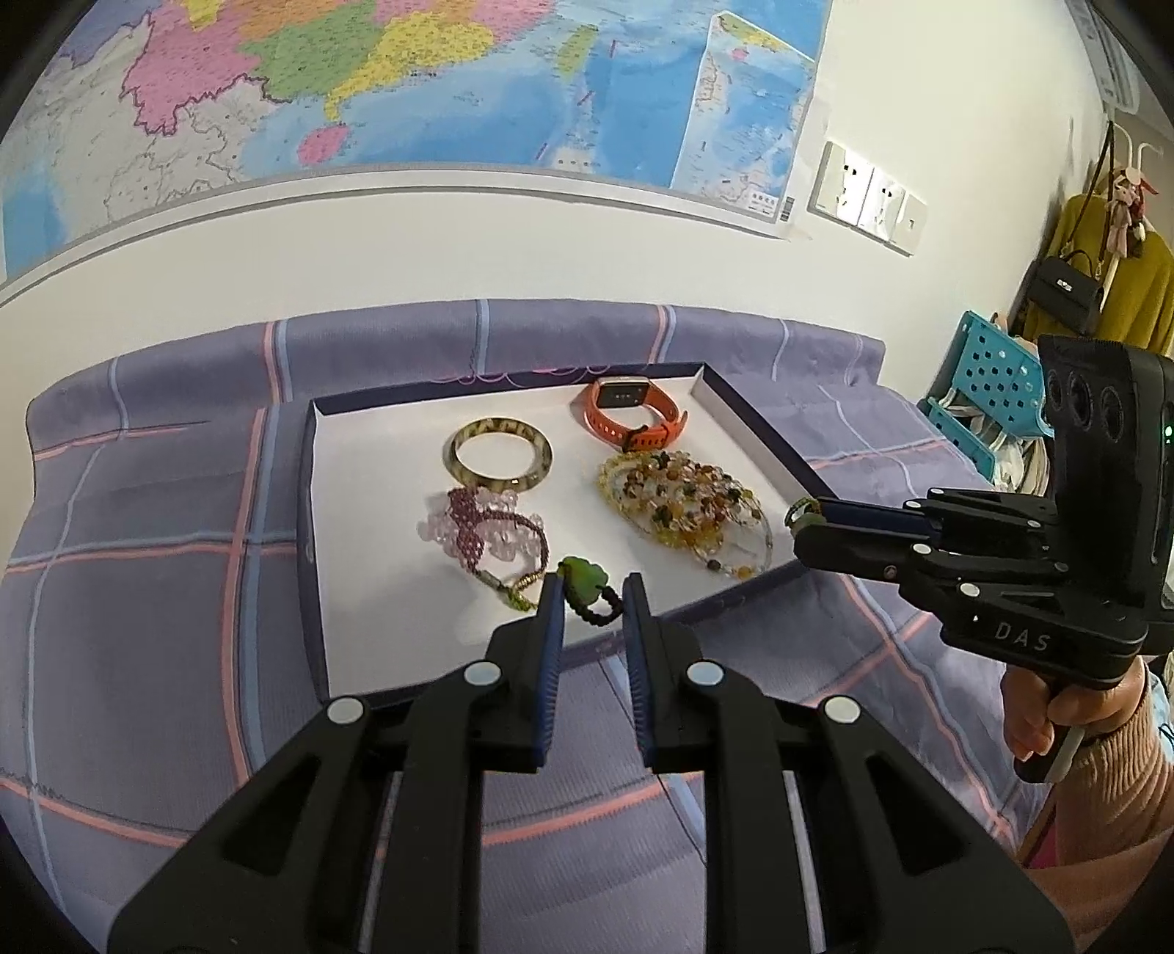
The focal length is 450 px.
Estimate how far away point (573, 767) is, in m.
0.152
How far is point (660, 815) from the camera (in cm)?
14.1
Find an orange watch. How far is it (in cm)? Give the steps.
Location: (609, 392)
Edges: (591, 386), (673, 441)
Apparent span = √((673 − 591)² + (441 − 386)²) = 99 px
Real span ≈ 7.0 cm
Depth = focal length × real span ÷ apparent span = 450 × 7.0 ÷ 99 = 31.8 cm
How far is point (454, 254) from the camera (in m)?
0.310
